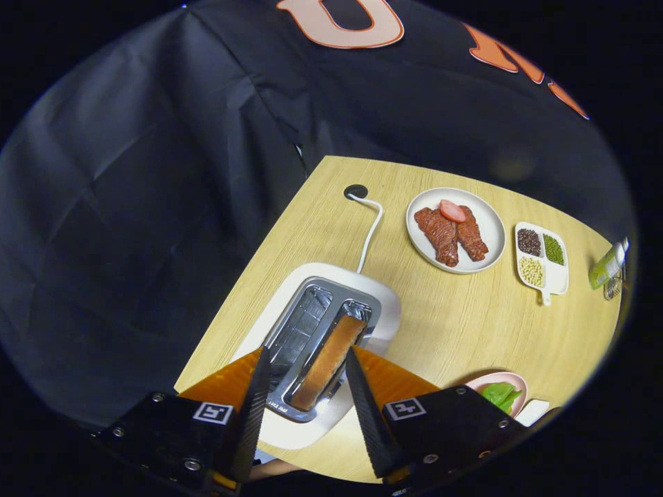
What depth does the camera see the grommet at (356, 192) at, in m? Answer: about 0.526 metres
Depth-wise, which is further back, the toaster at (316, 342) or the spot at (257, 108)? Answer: the spot at (257, 108)
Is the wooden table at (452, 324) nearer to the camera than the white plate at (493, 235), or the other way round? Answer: the wooden table
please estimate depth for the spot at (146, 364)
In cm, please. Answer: about 49.2 centimetres
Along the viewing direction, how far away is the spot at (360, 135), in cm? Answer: about 70.3 centimetres
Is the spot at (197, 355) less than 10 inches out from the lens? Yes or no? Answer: no
